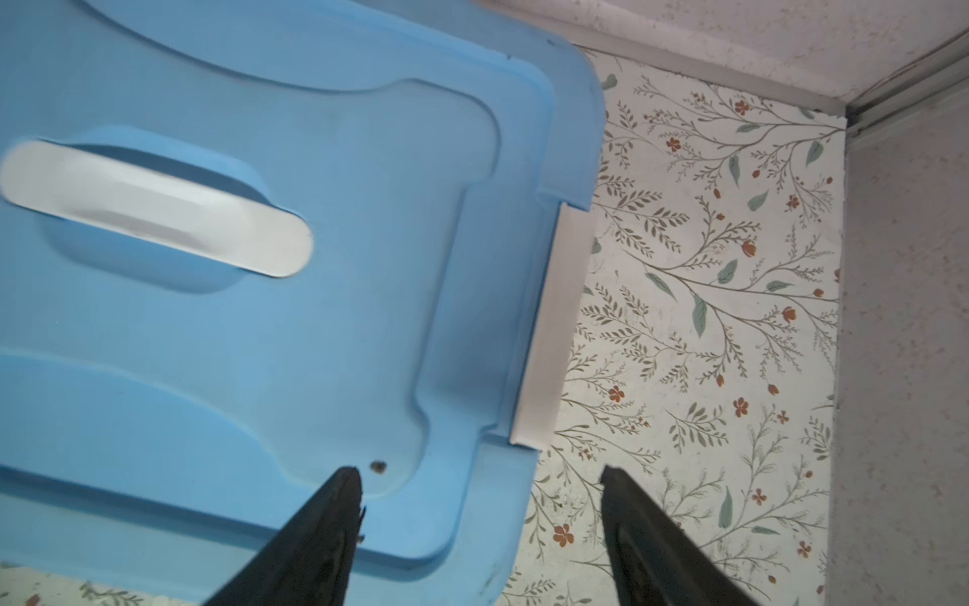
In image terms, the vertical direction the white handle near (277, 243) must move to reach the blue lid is down.
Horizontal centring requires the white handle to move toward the right.
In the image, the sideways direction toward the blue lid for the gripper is left.
